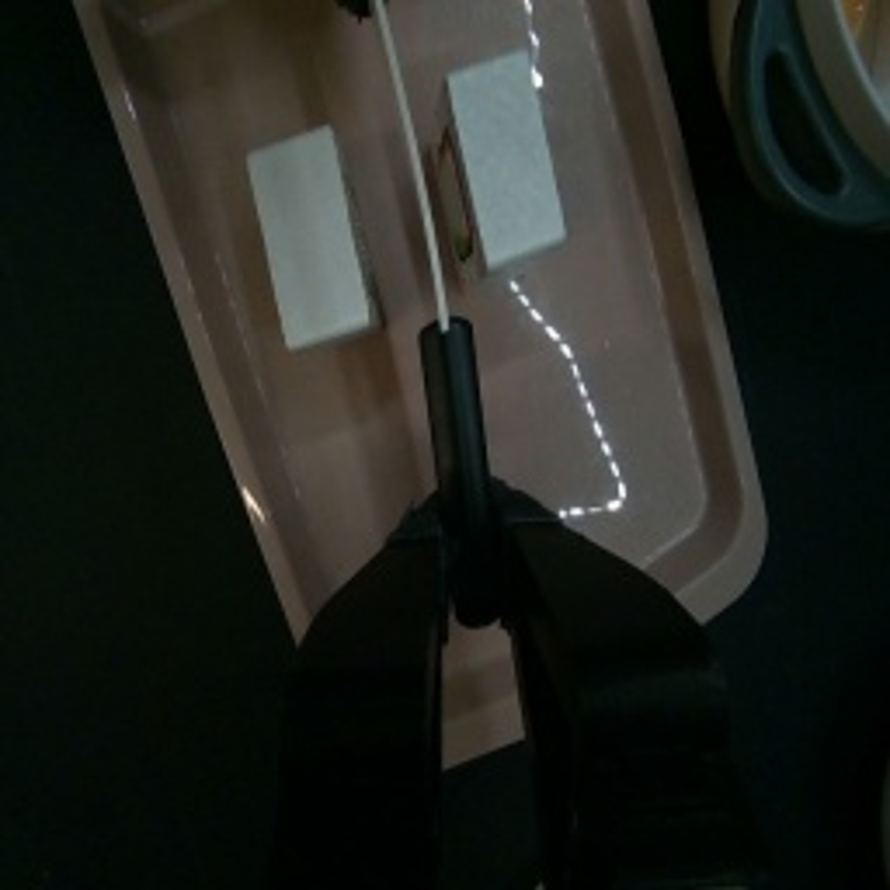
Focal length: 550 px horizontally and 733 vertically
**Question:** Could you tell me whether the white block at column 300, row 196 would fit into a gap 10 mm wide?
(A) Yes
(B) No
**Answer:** (B)

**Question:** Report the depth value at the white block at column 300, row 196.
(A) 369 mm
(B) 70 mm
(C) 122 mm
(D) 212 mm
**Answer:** (C)

